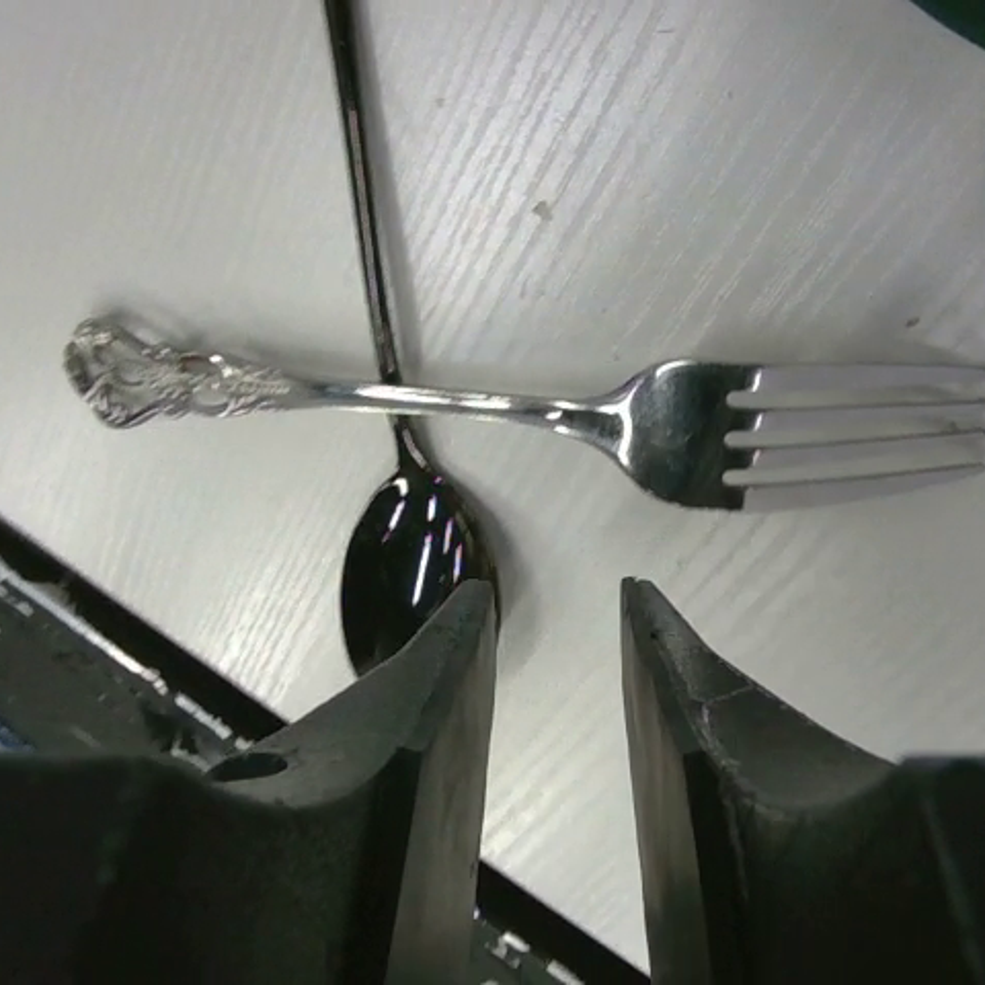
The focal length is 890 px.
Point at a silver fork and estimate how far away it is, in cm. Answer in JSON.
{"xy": [704, 425], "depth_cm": 15.0}
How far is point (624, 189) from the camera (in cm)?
16.1
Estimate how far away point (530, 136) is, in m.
0.162
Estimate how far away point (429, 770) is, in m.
0.076
